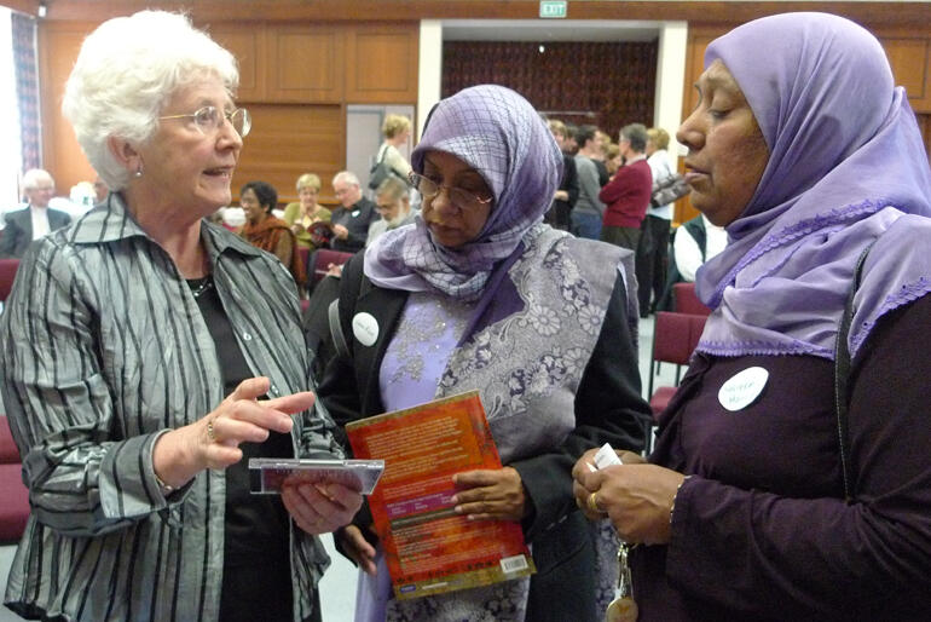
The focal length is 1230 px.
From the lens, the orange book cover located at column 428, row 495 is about one hundred forty-eight centimetres away.
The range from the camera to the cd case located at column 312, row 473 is one hundred thirty centimetres.
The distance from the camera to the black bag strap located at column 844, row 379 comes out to one hundred eleven centimetres.
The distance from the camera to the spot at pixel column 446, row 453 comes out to one hundred forty-six centimetres.
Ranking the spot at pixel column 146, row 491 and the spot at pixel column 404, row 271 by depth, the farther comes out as the spot at pixel column 404, row 271.
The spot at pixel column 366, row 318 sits one hundred sixty centimetres from the camera.
